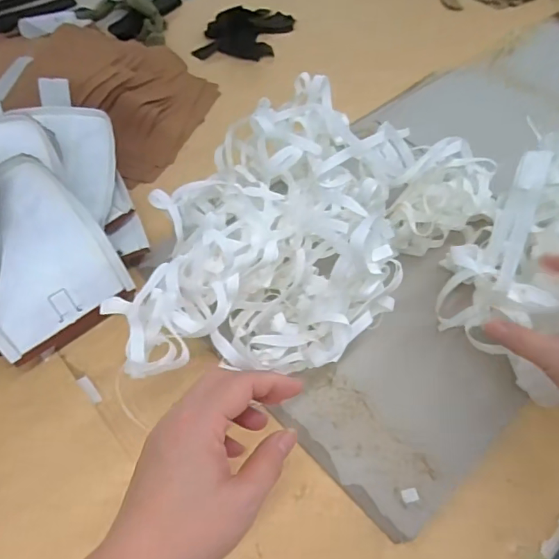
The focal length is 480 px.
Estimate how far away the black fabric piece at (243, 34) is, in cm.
75.3
